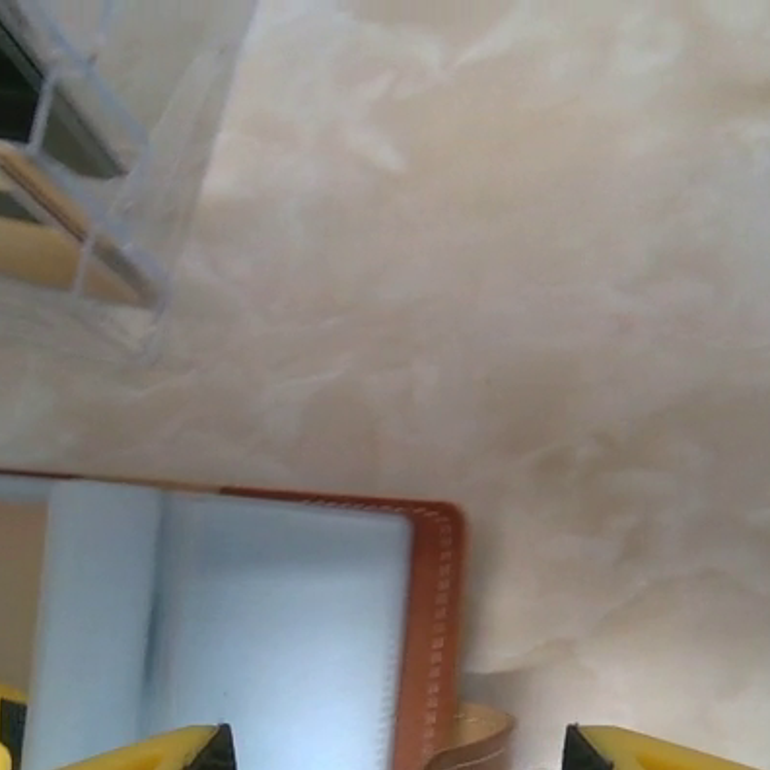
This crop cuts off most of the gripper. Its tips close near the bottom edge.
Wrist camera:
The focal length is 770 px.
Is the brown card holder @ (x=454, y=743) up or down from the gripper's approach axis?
down
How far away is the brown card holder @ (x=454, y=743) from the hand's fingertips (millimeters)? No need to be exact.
64mm
